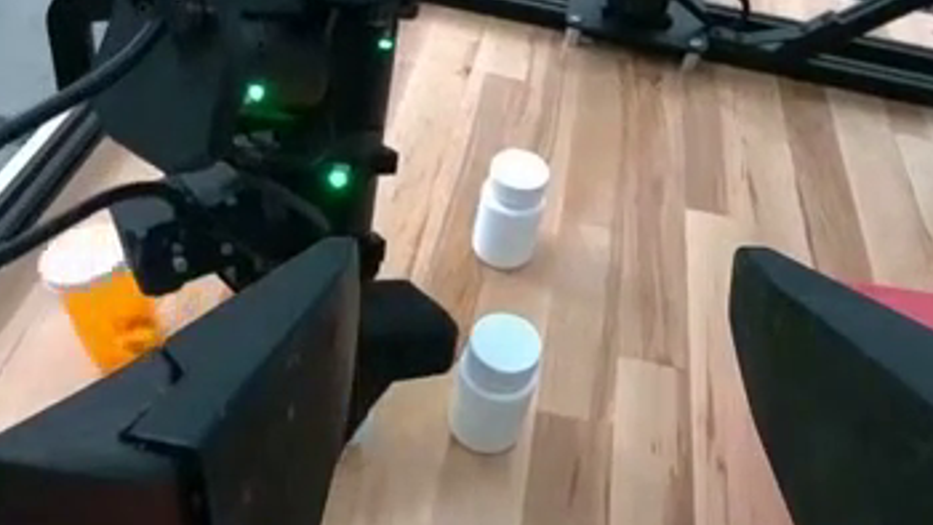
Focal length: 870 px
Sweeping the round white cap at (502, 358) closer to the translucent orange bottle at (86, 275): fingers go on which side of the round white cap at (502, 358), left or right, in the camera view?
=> Right.
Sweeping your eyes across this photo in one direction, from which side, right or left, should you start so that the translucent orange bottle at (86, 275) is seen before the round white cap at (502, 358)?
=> Left.
